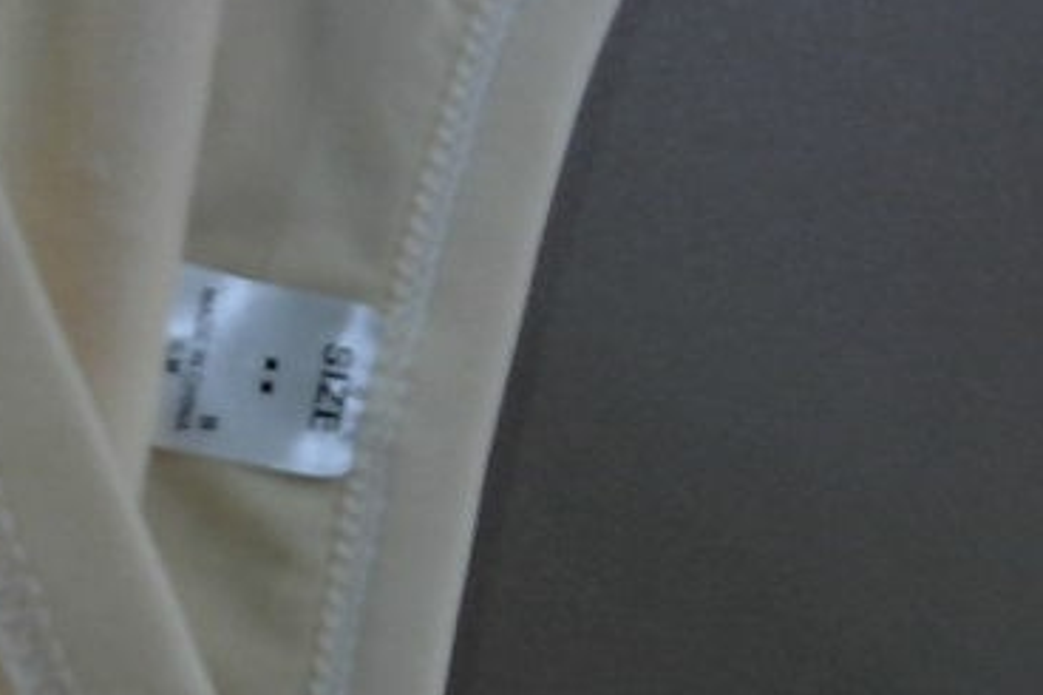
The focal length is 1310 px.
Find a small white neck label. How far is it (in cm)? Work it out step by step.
Location: (270, 361)
Edges: (165, 354), (365, 394)
Apparent size = sqrt((365 - 165)**2 + (394 - 354)**2) = 204 px
Actual size ~ 2.3 cm
Distance = focal length * actual size / apparent size = 1310 * 2.3 / 204 = 14.8 cm
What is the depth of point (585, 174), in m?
0.157
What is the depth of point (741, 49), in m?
0.161
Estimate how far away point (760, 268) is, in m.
0.161
